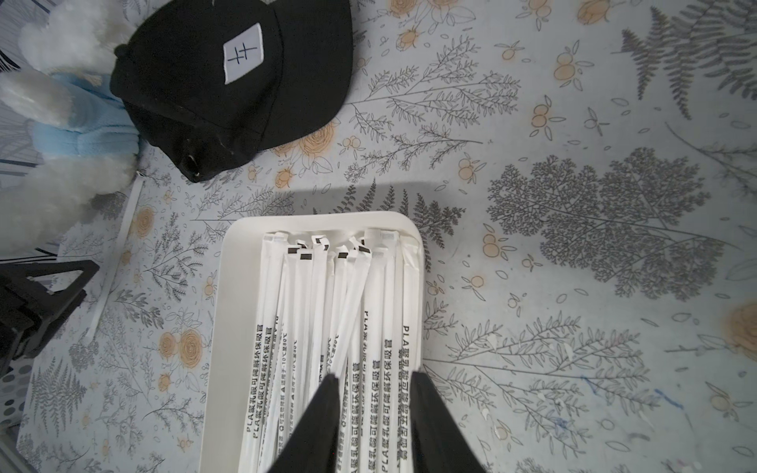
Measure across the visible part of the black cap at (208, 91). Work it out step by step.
Real size: about 21.1 cm
Endpoints: (111, 91), (347, 91)
Apparent size = 347 - 111 = 236 px
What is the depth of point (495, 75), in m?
0.211
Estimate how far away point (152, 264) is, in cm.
34.0
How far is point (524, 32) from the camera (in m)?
0.206
